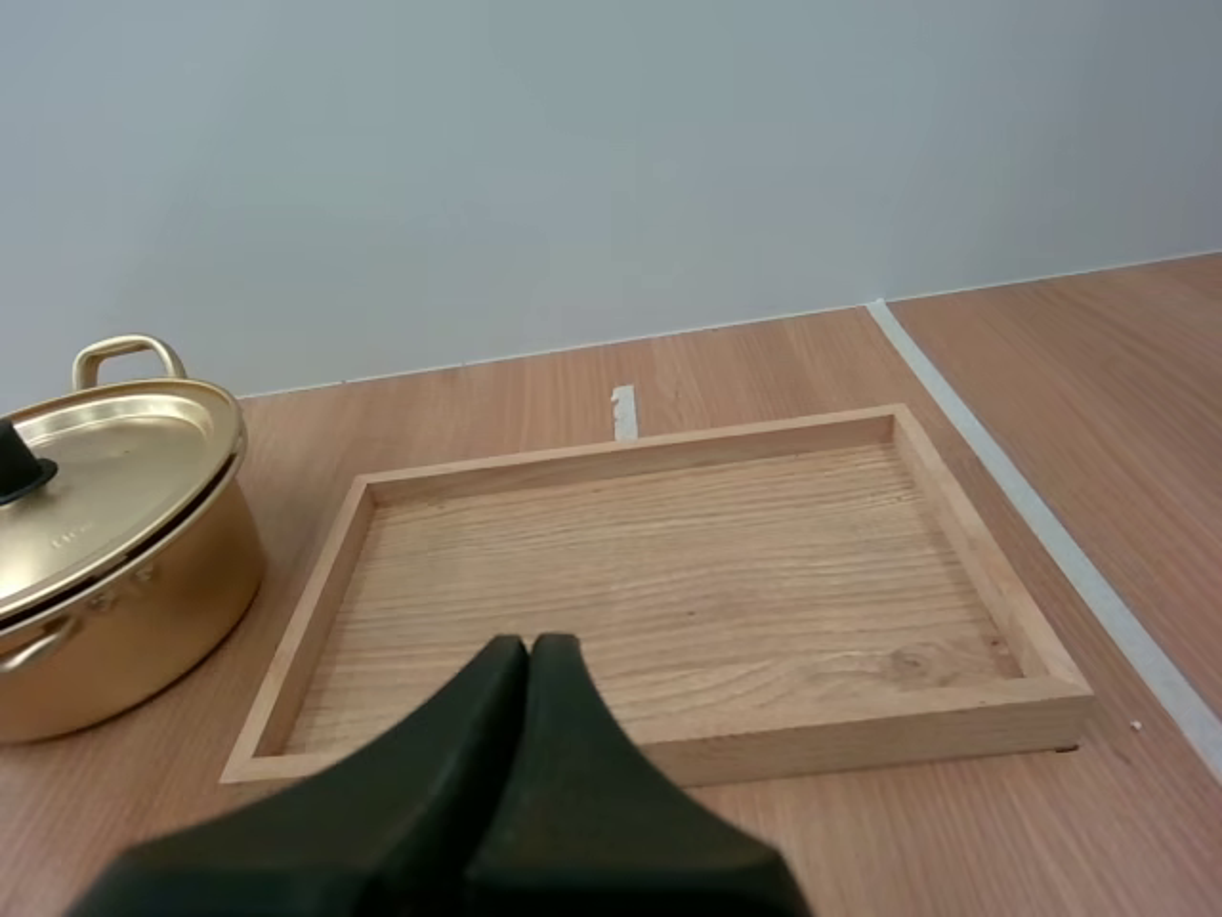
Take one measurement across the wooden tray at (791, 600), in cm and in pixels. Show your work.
True size ≈ 25.9 cm
Opposite edges: (280, 647), (1015, 573)
Size in the image = sqrt((1015 - 280)^2 + (647 - 573)^2) = 739 px
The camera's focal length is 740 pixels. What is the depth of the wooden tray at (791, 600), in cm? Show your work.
Distance = focal length * true size / size in the image = 740 * 25.9 / 739 = 25.9 cm
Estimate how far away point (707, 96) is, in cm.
39.2
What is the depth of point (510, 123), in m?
0.397
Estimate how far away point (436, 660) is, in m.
0.272
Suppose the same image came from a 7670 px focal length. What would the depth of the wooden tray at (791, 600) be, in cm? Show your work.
Distance = focal length * true size / size in the image = 7670 * 25.9 / 739 = 268.8 cm
